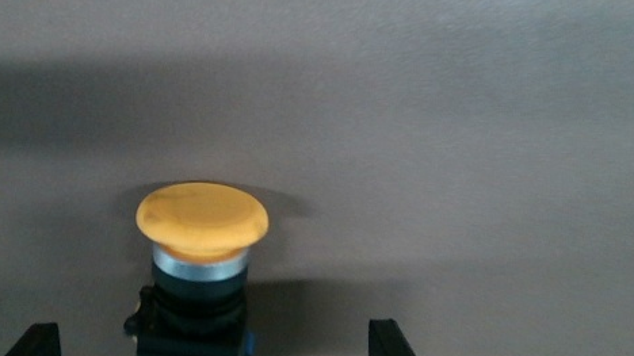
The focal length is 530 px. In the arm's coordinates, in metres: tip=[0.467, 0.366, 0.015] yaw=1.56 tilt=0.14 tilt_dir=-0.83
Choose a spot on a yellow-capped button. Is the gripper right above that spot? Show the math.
Yellow-capped button: at (195, 312)
Spot straight below the gripper: (215, 330)
Offset right in the image ≈ -0.005 m
Offset up in the image ≈ 0.010 m
Image right, in the arm's axes = (cos(yaw), sin(yaw)) = (cos(1.56), sin(1.56)) = (0.011, 1.000)
Image up, in the arm's axes = (-sin(yaw), cos(yaw)) = (-1.000, 0.011)
Move = offset right * image right + offset up * image up = -0.005 * (0.011, 1.000) + 0.010 * (-1.000, 0.011) = (-0.010, -0.005) m
Goal = tip + move = (0.467, 0.366) + (-0.010, -0.005) = (0.457, 0.361) m
Length of the move = sqrt((-0.010)^2 + (-0.005)^2) = 0.011 m
Lined up (within 0.02 m)? 0.011 < 0.02, so yes
